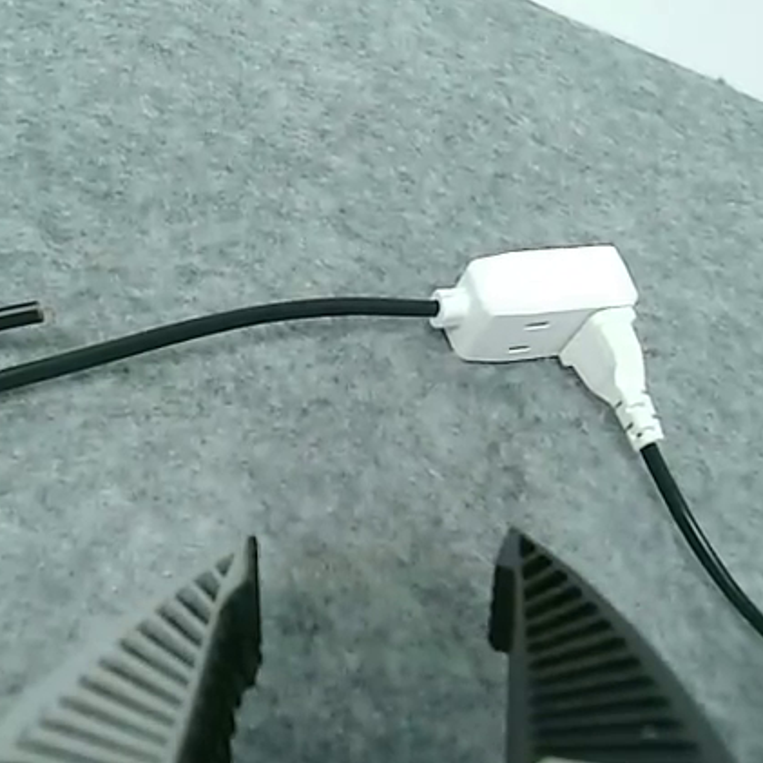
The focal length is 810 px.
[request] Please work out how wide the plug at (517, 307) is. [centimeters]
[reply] Side to side, the width of the plug at (517, 307) is about 2.8 cm.
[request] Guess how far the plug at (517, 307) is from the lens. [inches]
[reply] The distance from the camera to the plug at (517, 307) is 7.7 in.
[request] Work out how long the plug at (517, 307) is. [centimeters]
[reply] The object referred to as the plug at (517, 307) is roughly 5.0 cm long.
